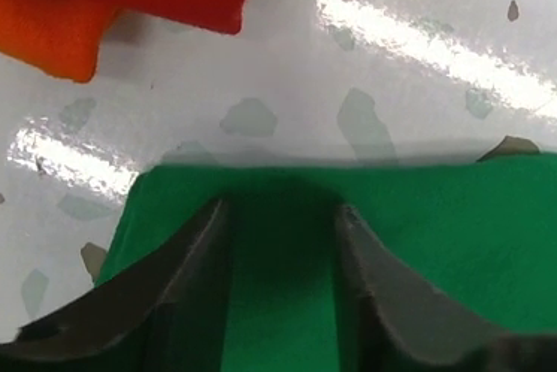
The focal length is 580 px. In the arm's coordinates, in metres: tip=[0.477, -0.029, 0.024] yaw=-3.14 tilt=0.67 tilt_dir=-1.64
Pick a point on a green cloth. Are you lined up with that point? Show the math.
Green cloth: at (547, 242)
Where the gripper would land if it went straight down: (280, 203)
Offset right in the image ~ 0.076 m
Offset up in the image ~ -0.013 m
Image right, in the arm's axes = (cos(yaw), sin(yaw)) = (cos(-3.14), sin(-3.14)) = (-1.000, -0.002)
Image up, in the arm's axes = (-sin(yaw), cos(yaw)) = (0.002, -1.000)
Move = offset right * image right + offset up * image up = 0.076 * (-1.000, -0.002) + (-0.013) * (0.002, -1.000) = (-0.076, 0.013) m
Target = tip + move = (0.477, -0.029) + (-0.076, 0.013) = (0.401, -0.016) m
Distance to move = sqrt((-0.076)**2 + 0.013**2) = 0.077 m
Lined up (within 0.02 m)? 0.077 >= 0.02, so no
